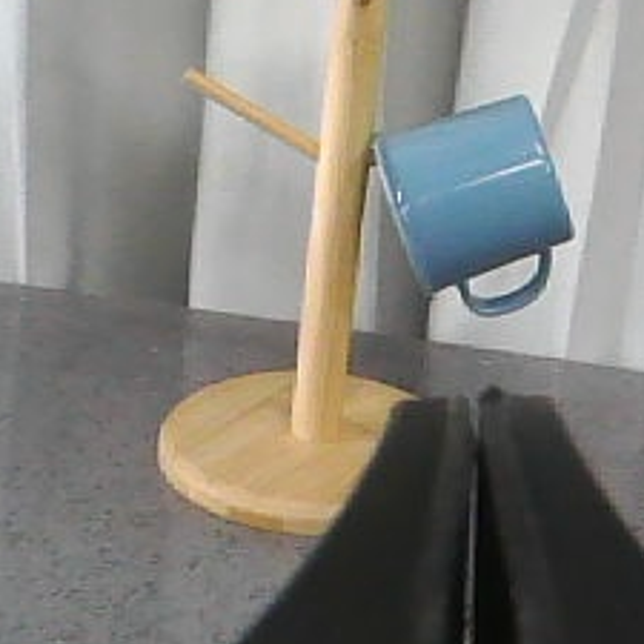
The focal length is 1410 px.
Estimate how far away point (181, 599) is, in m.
0.506
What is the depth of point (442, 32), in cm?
75.1
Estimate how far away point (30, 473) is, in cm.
57.7
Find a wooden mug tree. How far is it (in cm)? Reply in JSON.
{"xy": [270, 450], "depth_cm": 59.5}
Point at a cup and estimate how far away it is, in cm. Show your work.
Position in the image: (467, 178)
Edges: (401, 238), (558, 186)
Apparent span = sqrt((558 - 401)**2 + (238 - 186)**2) = 165 px
Real span ~ 6.7 cm
Depth = focal length * real span / apparent span = 1410 * 6.7 / 165 = 57.3 cm
